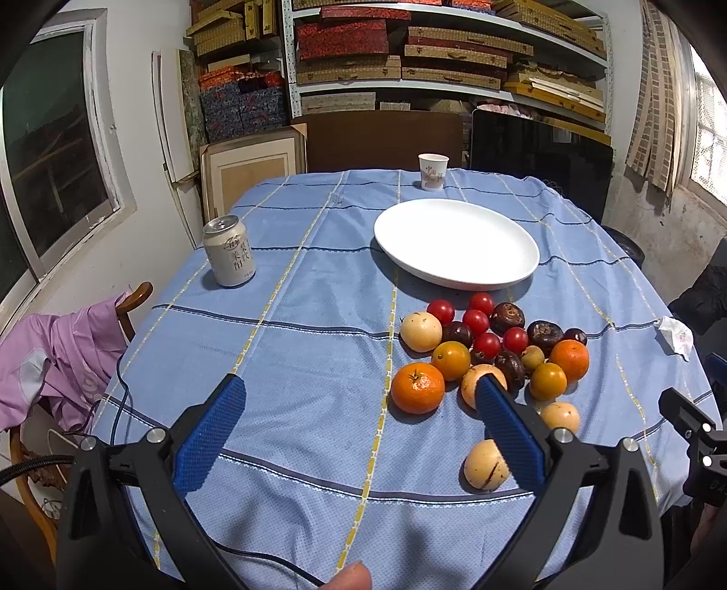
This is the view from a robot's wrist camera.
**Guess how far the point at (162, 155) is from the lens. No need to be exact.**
106 centimetres

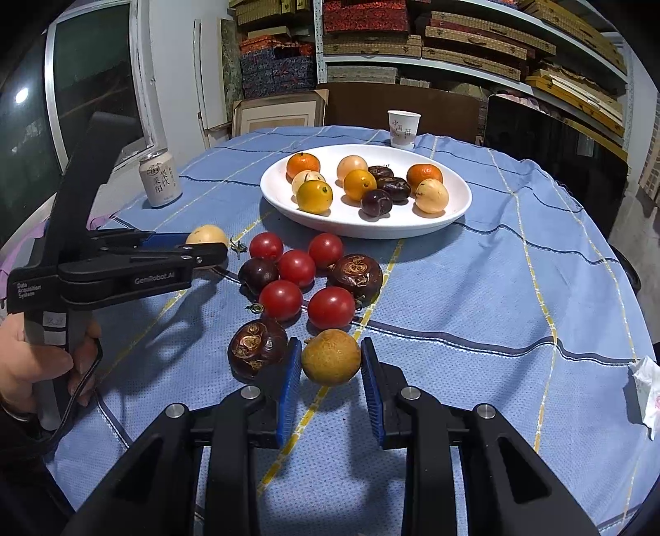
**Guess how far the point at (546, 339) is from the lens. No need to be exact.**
14 centimetres

